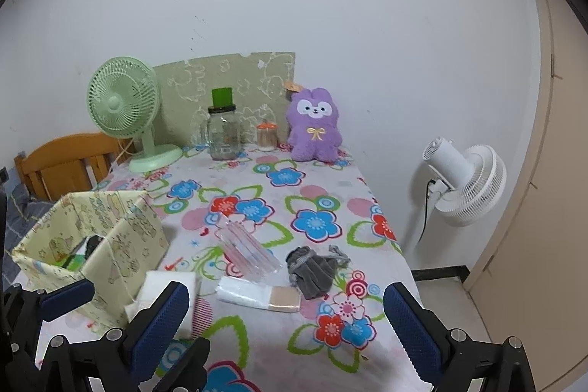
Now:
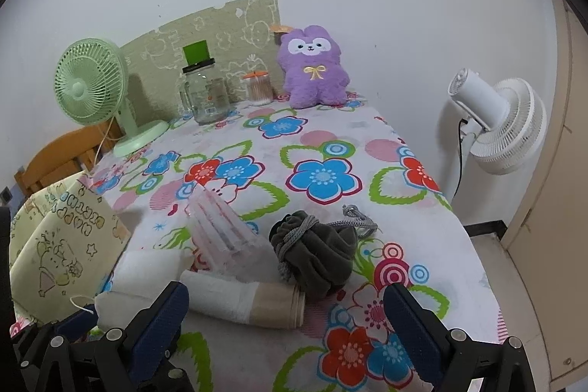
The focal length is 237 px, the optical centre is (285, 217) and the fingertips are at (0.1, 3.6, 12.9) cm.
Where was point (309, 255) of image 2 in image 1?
[310, 272]
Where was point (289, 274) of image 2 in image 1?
[296, 282]
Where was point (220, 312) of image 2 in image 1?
[249, 302]
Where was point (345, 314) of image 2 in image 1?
[329, 307]
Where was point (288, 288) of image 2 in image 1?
[295, 290]
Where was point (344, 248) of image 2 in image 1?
[329, 270]
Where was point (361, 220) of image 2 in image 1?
[339, 255]
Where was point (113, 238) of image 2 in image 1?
[159, 247]
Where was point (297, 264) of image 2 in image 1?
[302, 276]
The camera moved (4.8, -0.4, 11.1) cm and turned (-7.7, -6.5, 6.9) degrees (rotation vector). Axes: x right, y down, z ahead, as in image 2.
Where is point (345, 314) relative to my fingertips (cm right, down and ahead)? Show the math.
Match in image 1: (329, 307)
Lens distortion: small
Corrected for the turn = (329, 307) rotated by (7.7, 6.5, -6.9) degrees = (364, 267)
Parallax in y = 267 - 314 = -47 px
Pixels from centre = 267 - 217 = 50 px
Depth = (focal length × move down - pixels from centre × move ahead) / parallax = (237 × (-0.4) - 50 × 11.1) / (-47) = (-94.8 - 555) / (-47) = -649.8 / (-47) = 13.8 cm
Right of the camera ≈ 3.8 cm
Down from the camera ≈ 6.2 cm
Offset = (right, down, depth) - fingertips = (3.8, 6.2, 13.8) - (0.1, 3.6, 12.9) = (3.7, 2.6, 0.9) cm
If I closed now, would that point be between the fingertips? no
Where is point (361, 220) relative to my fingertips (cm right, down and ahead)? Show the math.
Match in image 1: (339, 255)
Lens distortion: small
Corrected for the turn = (339, 255) rotated by (7.7, 6.5, -6.9) degrees = (370, 215)
Parallax in x = 370 - 361 = 9 px, too small to triangulate
Estimated depth ≈ 19.3 cm
Right of the camera ≈ 6.4 cm
Down from the camera ≈ 0.3 cm
Offset = (right, down, depth) - fingertips = (6.4, 0.3, 19.3) - (0.1, 3.6, 12.9) = (6.3, -3.3, 6.4) cm
If I closed now, would that point be between the fingertips? no
